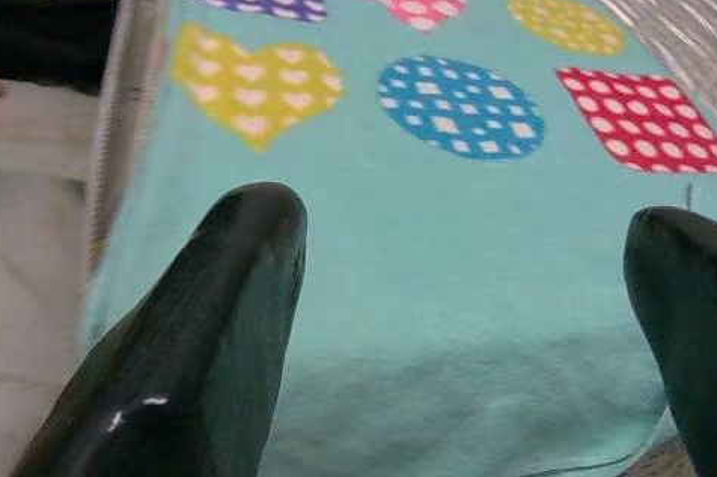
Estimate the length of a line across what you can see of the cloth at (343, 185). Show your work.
Actual span ≈ 41.5 cm
Opposite edges: (171, 16), (627, 465)
Span in the image = √((627 - 171)² + (465 - 16)²) = 640 px
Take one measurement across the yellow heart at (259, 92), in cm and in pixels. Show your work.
Actual span ≈ 10.2 cm
Opposite edges: (173, 77), (331, 106)
Span in the image = √((331 - 173)² + (106 - 77)²) = 161 px
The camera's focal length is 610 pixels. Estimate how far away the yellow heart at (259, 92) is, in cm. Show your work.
Distance from the camera = focal length · actual span / span in the image = 610 · 10.2 / 161 = 38.6 cm
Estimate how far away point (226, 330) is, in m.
0.064
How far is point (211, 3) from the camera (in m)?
0.478
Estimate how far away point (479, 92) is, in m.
0.494
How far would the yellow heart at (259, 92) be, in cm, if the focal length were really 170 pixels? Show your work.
Distance from the camera = focal length · actual span / span in the image = 170 · 10.2 / 161 = 10.8 cm
